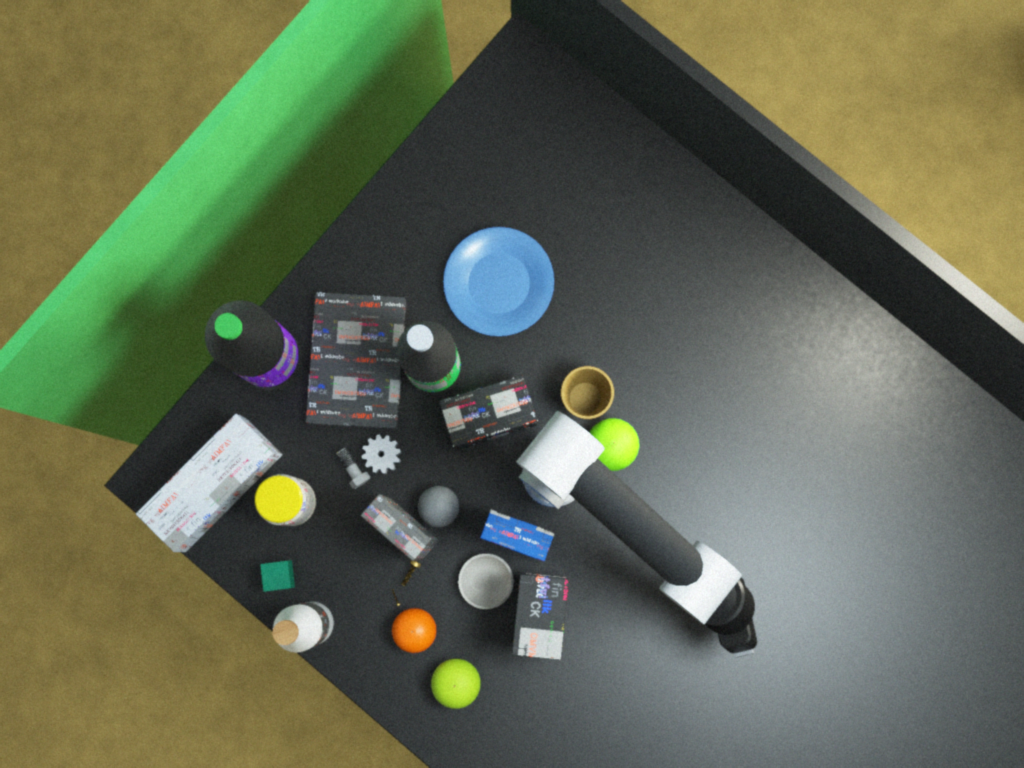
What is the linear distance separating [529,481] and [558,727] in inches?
14.02

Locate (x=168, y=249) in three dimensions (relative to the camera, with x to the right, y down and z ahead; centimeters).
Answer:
(-51.0, -20.0, 217.6)

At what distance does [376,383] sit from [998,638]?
3.047 ft

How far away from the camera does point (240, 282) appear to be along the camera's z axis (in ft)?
8.544

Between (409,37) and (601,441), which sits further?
(409,37)

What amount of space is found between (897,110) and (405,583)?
1592 millimetres

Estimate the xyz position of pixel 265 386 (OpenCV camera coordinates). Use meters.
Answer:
(-0.340, 0.003, 2.021)

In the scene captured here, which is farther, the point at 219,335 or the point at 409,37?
the point at 409,37

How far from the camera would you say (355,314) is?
2.058 meters

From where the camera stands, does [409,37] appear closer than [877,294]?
No

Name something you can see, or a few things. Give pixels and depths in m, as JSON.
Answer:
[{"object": "box", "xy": [517, 535], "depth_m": 1.866}, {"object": "gear", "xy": [384, 460], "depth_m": 2.031}]

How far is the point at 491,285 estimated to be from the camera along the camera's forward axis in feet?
6.811

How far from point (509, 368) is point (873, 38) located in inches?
54.94

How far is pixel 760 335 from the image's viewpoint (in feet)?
6.789

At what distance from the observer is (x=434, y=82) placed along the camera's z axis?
275.1cm

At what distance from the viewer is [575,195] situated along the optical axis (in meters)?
2.094

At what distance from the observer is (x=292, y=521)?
6.388 ft

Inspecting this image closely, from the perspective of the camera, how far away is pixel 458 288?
2069mm
